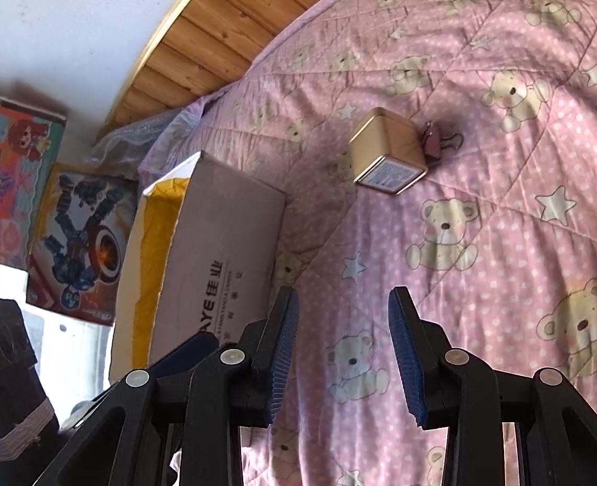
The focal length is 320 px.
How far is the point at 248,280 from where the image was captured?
0.33 metres

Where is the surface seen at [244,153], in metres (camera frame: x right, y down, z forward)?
(-0.090, -0.144, 0.507)

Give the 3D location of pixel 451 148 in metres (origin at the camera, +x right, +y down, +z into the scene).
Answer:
(0.124, -0.076, 0.233)

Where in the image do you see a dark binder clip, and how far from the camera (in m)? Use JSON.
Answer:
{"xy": [439, 140], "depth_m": 0.243}

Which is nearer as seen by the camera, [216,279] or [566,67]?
[566,67]

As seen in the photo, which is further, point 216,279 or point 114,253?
point 114,253

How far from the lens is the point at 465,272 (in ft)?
0.66

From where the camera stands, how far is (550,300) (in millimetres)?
151

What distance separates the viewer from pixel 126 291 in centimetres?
44.3

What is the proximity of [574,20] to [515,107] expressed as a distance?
0.12m

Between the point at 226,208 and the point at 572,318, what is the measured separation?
1.014 feet

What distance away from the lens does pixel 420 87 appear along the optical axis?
0.896 ft

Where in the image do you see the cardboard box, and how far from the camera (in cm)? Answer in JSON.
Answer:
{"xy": [222, 242], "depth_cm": 31.5}

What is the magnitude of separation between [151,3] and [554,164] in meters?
0.72

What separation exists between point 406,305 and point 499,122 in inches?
7.60

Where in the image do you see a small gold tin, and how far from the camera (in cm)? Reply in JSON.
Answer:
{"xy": [387, 154], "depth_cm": 22.2}

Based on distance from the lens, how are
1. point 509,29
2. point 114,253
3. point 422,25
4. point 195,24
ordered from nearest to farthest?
point 509,29, point 422,25, point 195,24, point 114,253

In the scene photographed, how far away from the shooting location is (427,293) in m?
0.22

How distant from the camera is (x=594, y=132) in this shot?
13.5 centimetres

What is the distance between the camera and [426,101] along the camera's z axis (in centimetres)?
26.6
